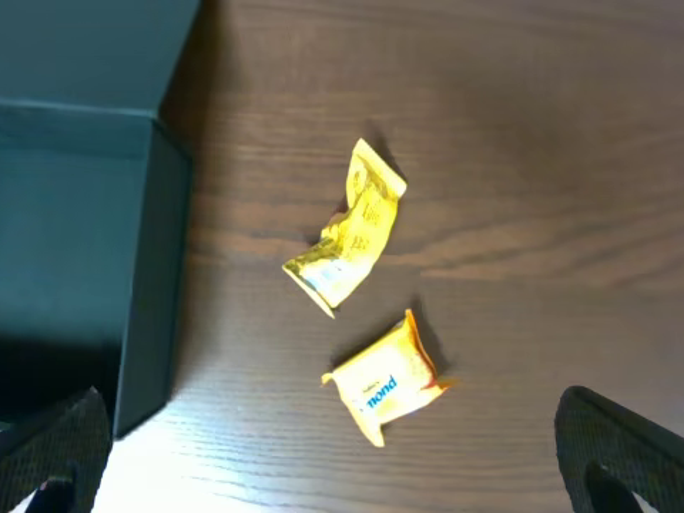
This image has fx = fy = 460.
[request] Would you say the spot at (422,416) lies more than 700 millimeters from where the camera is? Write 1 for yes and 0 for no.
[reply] 0
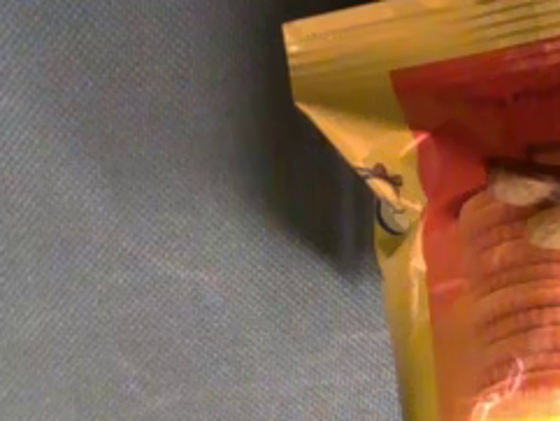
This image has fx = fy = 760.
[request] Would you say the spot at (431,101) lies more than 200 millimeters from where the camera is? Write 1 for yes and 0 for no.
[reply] 0
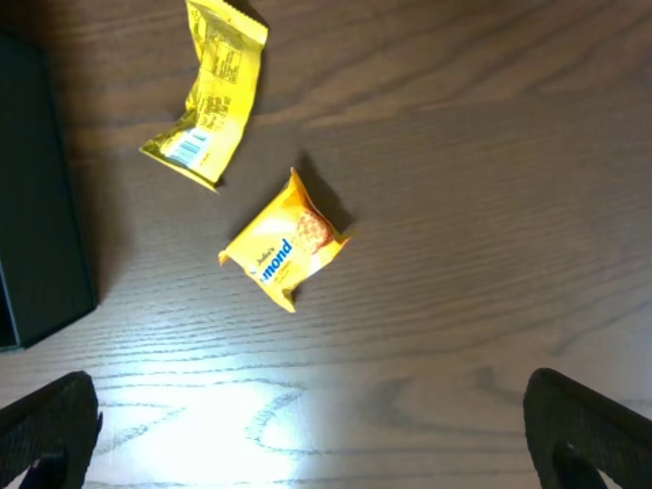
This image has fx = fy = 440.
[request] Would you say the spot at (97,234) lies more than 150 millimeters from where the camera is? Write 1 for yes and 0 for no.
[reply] 1
